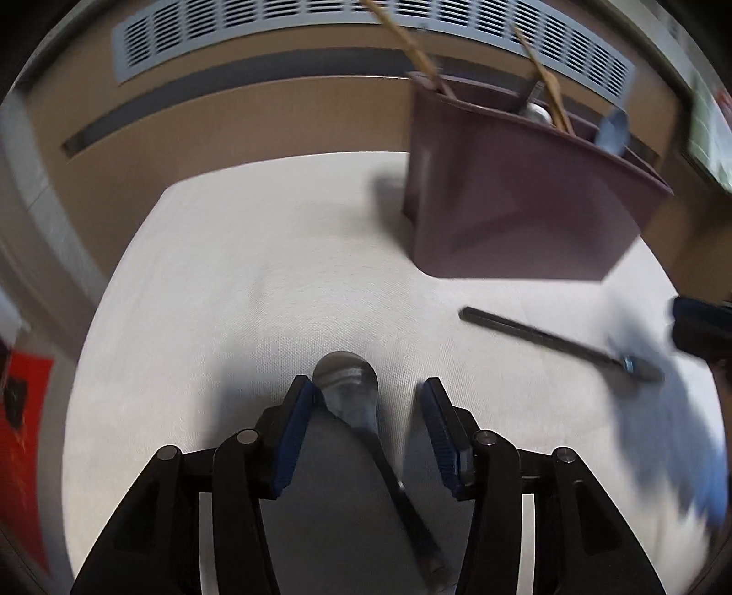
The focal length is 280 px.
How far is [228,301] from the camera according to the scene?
0.497ft

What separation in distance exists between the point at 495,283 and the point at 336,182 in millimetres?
152

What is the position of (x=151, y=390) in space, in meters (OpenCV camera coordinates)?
(-0.120, 0.045, 0.117)

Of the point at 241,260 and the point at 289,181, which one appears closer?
the point at 241,260

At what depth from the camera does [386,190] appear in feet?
0.713

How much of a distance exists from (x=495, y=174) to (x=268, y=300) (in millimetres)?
132

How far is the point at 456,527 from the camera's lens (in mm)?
90

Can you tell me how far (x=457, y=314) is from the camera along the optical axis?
15.3 centimetres

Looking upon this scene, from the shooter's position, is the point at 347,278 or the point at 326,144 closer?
the point at 347,278

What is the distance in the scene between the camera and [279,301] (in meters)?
0.153

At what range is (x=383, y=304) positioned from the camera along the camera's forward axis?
0.508ft

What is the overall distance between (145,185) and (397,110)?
292 millimetres

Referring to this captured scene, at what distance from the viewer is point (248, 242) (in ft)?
0.588

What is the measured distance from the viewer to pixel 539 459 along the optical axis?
6.7cm

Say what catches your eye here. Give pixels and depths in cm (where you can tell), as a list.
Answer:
- dark utensil (548, 340): 14.4 cm
- long grey vent (320, 18)
- maroon bin (516, 196): 10.5 cm
- spoon (350, 384): 11.9 cm

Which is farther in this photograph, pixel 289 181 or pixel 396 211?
pixel 289 181

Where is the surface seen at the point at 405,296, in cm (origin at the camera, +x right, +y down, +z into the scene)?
(2.2, -0.7, 15.8)

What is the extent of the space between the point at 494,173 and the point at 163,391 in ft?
0.627
